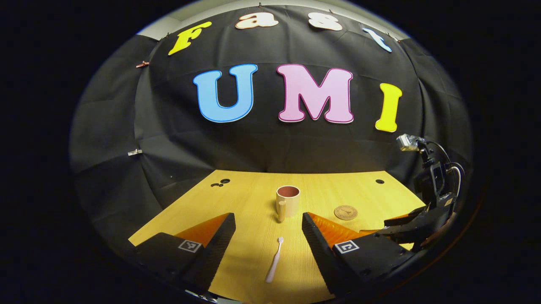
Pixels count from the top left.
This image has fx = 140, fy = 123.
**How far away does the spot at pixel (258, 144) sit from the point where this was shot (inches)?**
Its depth is about 26.2 in.

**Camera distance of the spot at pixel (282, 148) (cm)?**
Close to 66.3 cm.

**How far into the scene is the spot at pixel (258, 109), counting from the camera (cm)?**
Looks like 57.8 cm.

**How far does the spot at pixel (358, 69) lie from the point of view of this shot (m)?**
I'd estimate 0.415 m.

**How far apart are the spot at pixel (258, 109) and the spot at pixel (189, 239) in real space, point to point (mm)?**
Straight line: 593 mm.

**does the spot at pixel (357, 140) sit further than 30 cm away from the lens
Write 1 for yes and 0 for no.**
1

